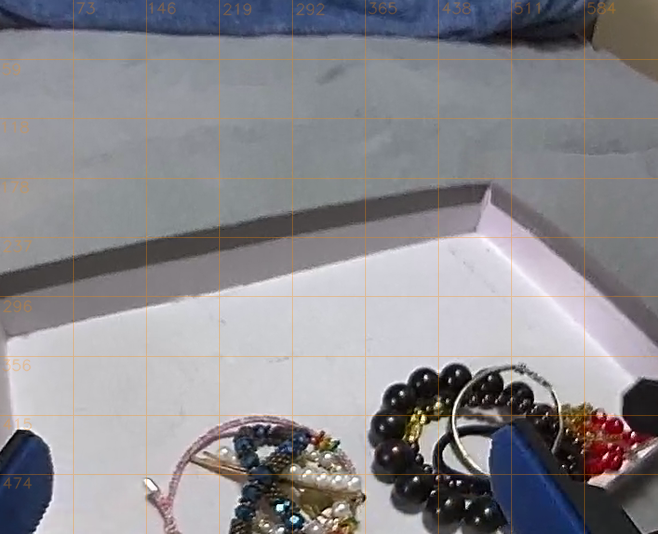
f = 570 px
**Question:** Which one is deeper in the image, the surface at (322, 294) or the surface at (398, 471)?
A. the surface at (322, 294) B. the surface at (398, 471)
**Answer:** A.

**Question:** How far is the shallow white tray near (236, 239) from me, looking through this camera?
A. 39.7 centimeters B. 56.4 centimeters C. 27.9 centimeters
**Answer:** C.

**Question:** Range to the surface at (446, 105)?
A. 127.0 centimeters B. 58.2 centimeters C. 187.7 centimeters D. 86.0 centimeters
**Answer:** B.

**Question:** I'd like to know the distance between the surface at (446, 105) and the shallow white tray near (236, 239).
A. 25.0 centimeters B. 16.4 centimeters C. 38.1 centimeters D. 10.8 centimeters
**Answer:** C.

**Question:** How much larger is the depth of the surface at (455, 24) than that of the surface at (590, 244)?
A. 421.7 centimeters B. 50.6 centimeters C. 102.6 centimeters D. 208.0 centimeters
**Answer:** B.

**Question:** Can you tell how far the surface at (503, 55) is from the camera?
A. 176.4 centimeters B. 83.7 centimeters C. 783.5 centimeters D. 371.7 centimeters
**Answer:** B.

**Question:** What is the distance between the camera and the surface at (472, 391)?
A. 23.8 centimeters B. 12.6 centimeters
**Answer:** A.

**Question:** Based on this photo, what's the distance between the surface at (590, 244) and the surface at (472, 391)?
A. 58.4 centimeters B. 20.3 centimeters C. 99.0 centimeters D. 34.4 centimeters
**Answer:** B.

